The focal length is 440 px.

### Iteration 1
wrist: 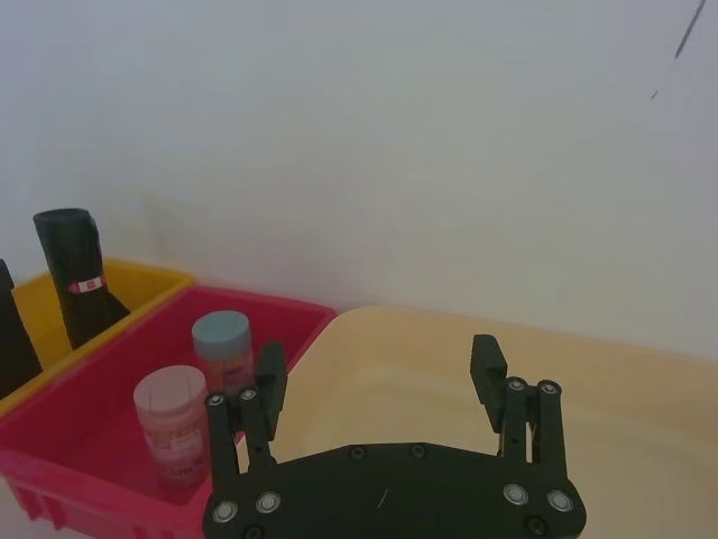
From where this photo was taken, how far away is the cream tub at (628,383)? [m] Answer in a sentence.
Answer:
Along the camera's viewing axis, the cream tub at (628,383) is 0.372 m out.
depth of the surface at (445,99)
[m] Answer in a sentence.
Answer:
The surface at (445,99) is at a depth of 0.339 m.
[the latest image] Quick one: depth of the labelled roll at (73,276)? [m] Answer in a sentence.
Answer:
The distance from the camera to the labelled roll at (73,276) is 0.425 m.
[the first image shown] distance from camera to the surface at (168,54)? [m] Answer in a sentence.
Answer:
From the lens, the surface at (168,54) is about 0.408 m away.

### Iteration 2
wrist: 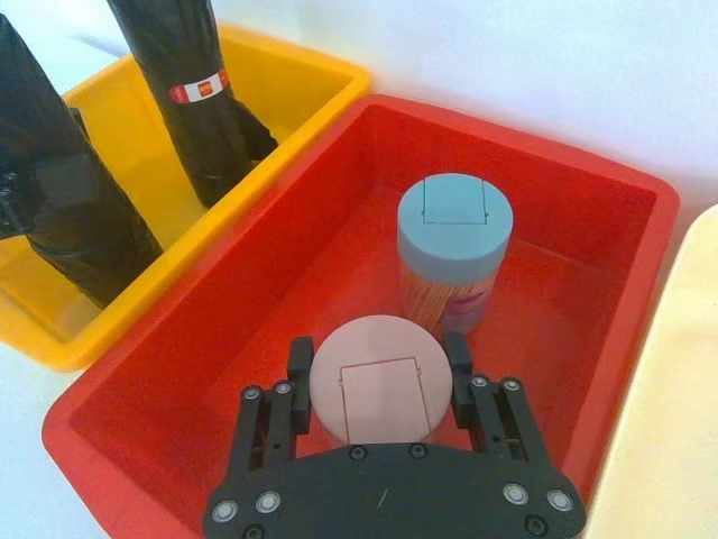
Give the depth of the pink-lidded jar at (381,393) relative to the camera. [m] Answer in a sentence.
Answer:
The picture puts the pink-lidded jar at (381,393) at a depth of 0.147 m.
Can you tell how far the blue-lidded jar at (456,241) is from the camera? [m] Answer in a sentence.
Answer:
The camera's distance to the blue-lidded jar at (456,241) comes out to 0.181 m.
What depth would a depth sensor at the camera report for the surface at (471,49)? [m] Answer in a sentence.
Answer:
The surface at (471,49) appears at a camera distance of 0.241 m.
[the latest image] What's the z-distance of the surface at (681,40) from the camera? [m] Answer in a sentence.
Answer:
The camera is separated from the surface at (681,40) by 0.185 m.
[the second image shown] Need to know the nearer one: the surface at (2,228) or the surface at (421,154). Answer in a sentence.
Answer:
Of the surface at (2,228) and the surface at (421,154), the shallower in depth is the surface at (2,228).
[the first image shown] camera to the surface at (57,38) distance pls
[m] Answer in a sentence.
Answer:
The depth at the surface at (57,38) is 0.438 m.
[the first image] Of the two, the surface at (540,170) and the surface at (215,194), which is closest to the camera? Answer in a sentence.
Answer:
The nearer to the camera, of the surface at (540,170) and the surface at (215,194), is the surface at (540,170).
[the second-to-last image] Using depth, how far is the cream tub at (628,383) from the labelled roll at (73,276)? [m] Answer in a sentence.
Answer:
The segment joining the cream tub at (628,383) and the labelled roll at (73,276) has a length of 0.519 m.
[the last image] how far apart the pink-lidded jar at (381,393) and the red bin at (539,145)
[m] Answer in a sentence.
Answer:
distance from the pink-lidded jar at (381,393) to the red bin at (539,145) is roughly 0.162 m
